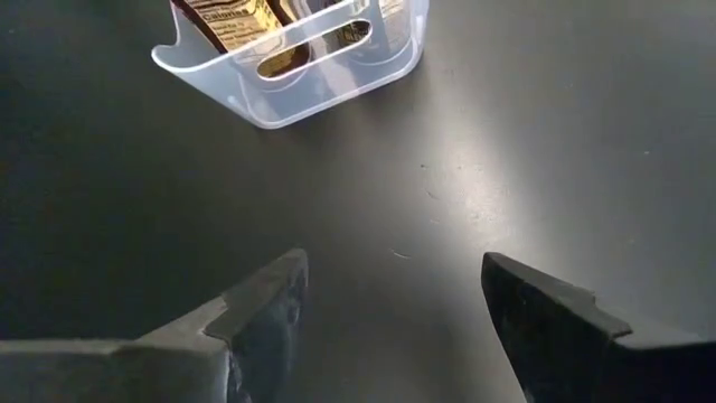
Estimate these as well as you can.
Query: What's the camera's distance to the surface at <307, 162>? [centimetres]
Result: 23.2 cm
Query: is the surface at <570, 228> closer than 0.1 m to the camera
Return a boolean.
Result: false
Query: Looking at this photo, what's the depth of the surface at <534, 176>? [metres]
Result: 0.203 m
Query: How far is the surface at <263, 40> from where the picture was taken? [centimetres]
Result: 15.4 cm
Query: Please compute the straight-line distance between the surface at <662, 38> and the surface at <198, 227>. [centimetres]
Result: 30.3 cm
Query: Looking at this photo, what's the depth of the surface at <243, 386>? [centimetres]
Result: 6.5 cm
